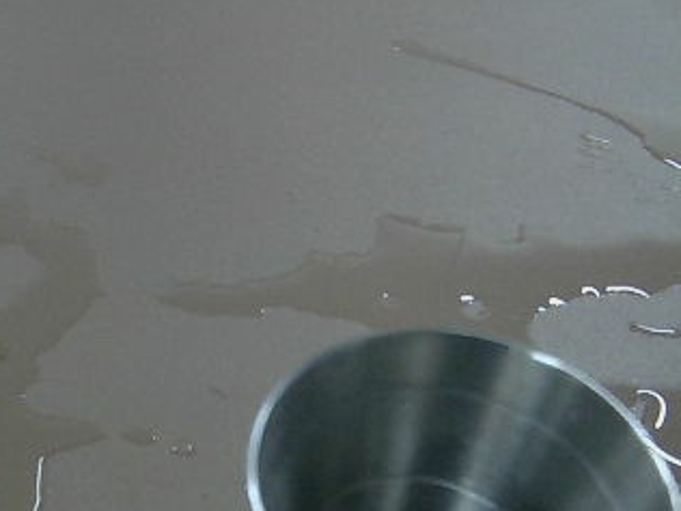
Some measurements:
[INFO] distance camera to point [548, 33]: 456 mm
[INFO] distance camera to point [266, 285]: 305 mm
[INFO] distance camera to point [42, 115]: 360 mm
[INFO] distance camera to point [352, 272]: 315 mm
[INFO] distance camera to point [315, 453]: 126 mm
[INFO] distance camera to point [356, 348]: 124 mm
